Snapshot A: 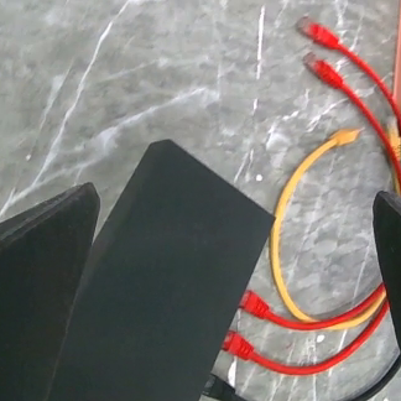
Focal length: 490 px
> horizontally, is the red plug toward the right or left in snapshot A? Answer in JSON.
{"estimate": "right"}
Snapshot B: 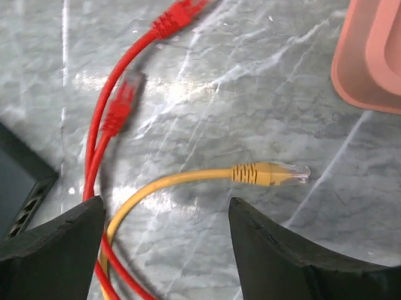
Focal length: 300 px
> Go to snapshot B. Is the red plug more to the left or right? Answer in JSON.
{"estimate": "left"}
